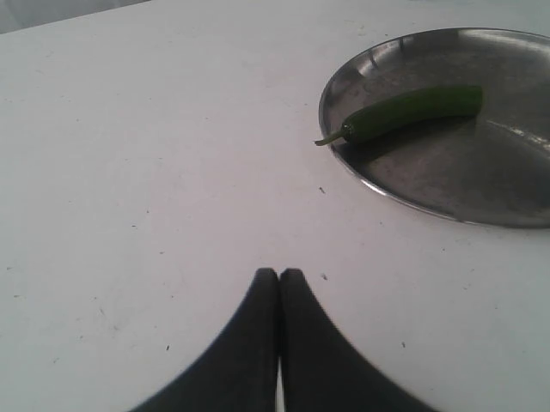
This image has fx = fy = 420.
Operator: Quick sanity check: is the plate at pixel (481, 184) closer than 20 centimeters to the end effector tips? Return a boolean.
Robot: False
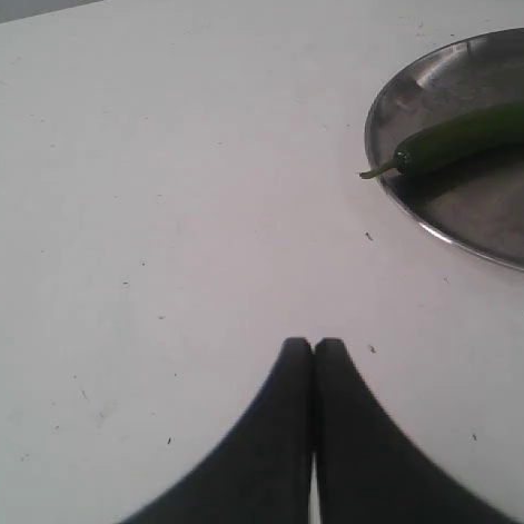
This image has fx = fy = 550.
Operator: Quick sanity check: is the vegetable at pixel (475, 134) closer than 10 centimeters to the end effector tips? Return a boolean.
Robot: False
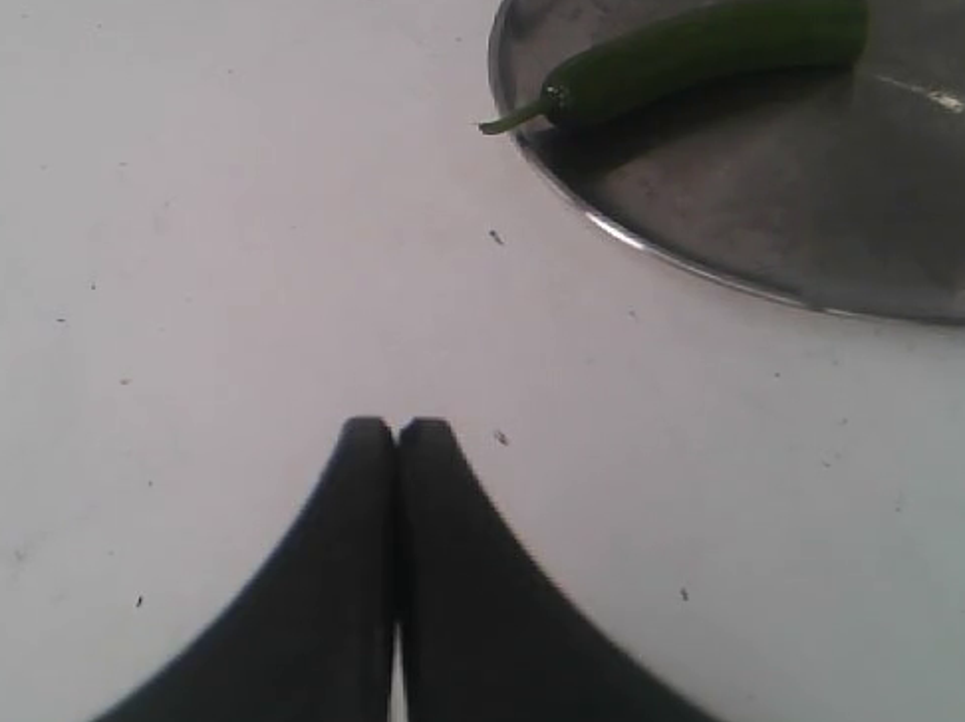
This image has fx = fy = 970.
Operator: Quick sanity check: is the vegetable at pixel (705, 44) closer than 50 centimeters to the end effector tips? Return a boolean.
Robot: True
